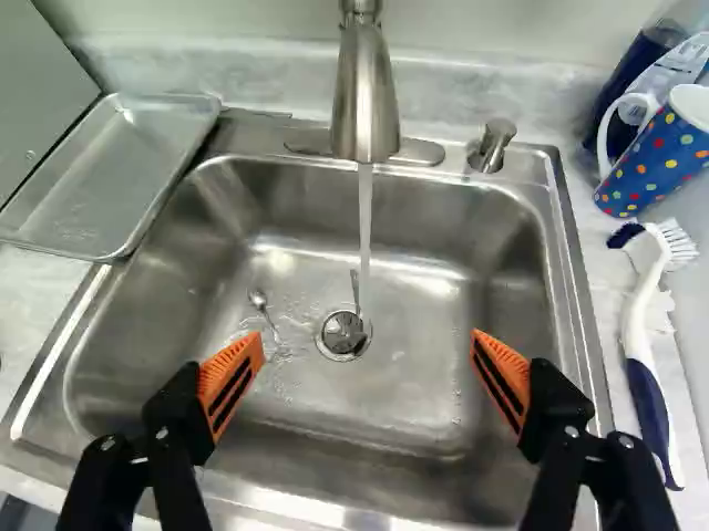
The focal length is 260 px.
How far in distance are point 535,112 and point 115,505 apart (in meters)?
0.58

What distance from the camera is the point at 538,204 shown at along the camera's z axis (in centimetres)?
36.8

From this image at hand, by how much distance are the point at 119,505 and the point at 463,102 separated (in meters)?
0.53

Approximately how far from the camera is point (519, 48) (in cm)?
35.5

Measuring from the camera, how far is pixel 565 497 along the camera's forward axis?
3.17 inches

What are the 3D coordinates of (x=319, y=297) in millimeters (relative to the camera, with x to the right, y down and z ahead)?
(-94, 42, 530)

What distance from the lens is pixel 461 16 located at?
33.5cm

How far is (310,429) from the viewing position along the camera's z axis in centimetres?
43.3

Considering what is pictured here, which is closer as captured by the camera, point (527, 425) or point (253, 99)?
point (527, 425)

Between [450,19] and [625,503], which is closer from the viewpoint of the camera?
[625,503]

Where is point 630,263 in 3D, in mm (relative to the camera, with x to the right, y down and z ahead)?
(327, -15, 317)

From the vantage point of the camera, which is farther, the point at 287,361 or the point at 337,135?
the point at 287,361

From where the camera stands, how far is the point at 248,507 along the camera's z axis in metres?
0.23

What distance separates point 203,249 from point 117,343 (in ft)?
0.59

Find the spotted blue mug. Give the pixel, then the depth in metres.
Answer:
(663, 156), 0.267 metres

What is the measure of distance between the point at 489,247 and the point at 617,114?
223 mm

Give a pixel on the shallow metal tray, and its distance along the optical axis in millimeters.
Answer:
[115,165], 410 millimeters

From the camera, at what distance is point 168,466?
0.296ft

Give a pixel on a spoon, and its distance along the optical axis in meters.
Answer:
(261, 302), 0.522 meters

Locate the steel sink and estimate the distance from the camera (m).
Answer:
(444,387), 0.450 m

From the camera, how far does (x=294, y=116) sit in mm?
450

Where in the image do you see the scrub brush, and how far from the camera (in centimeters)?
(640, 298), 29.4 centimeters

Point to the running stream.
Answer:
(366, 228)
